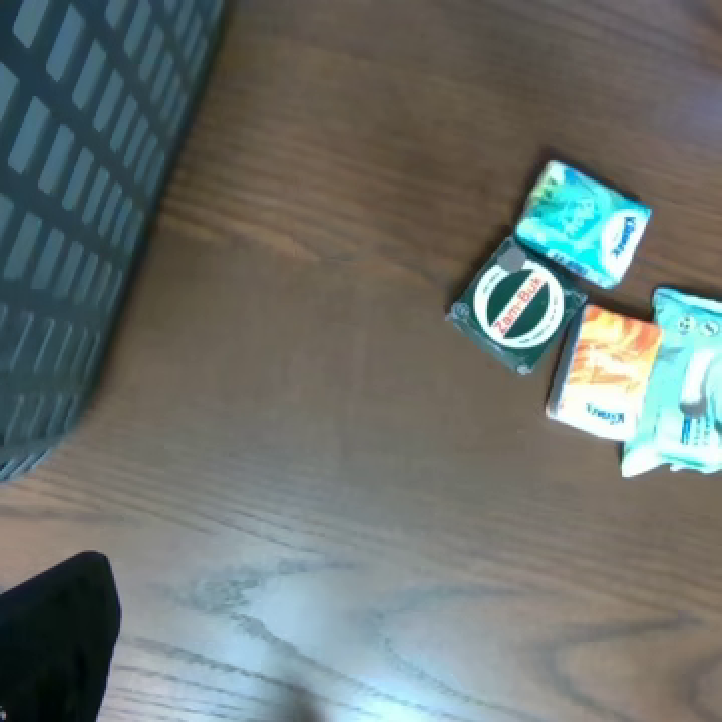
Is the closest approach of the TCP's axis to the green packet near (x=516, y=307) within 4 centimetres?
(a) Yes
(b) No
b
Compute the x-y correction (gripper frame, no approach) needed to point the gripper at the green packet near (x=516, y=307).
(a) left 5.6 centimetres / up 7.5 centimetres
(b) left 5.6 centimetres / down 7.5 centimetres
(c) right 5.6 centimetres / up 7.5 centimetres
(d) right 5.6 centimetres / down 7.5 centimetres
d
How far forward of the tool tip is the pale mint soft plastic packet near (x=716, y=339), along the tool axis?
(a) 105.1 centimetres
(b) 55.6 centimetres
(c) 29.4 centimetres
c
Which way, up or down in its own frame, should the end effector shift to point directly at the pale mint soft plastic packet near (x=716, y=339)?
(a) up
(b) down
b
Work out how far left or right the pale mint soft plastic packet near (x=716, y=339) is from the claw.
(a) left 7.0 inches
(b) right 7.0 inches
b
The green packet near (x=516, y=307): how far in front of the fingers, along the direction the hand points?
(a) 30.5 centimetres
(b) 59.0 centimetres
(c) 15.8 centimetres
a
